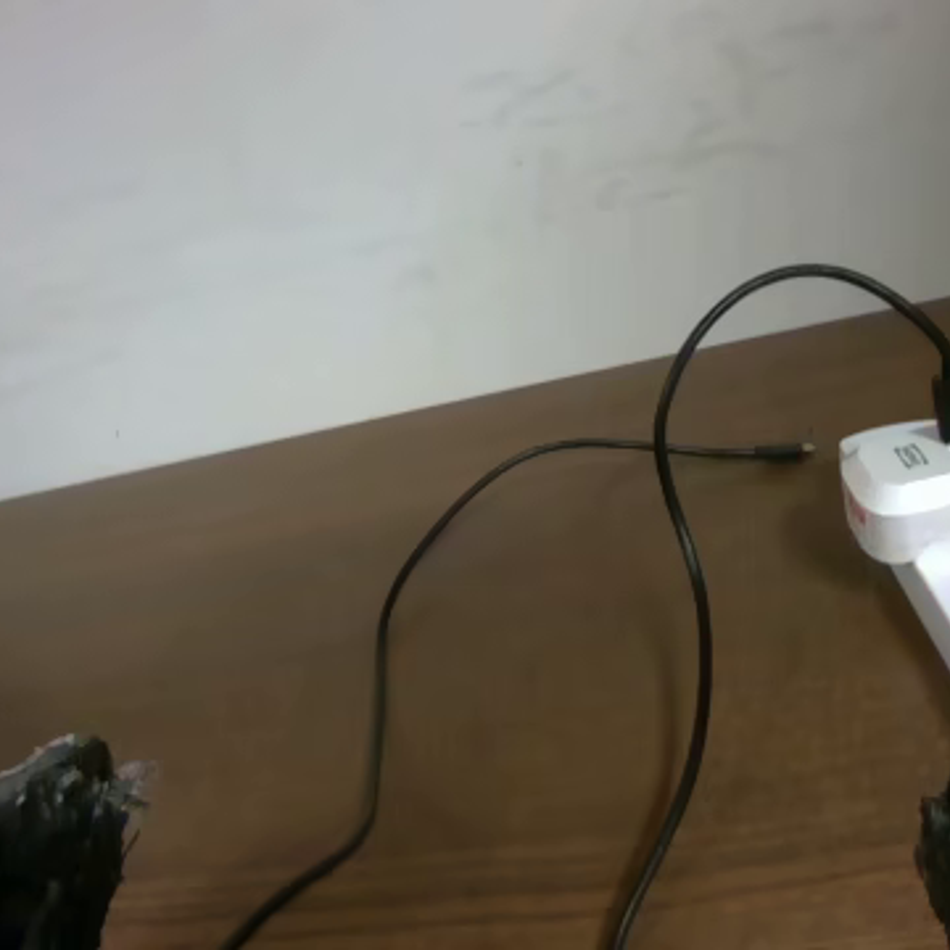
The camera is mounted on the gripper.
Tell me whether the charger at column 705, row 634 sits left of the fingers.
No

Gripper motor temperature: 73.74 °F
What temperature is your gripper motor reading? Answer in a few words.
73.74 °F

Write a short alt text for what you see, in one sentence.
A cable lies in loose curves on a tabletop beside a plugged-in adapter, with a pale wall behind.

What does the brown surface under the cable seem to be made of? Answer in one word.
Wood

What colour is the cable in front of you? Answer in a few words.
It's black.

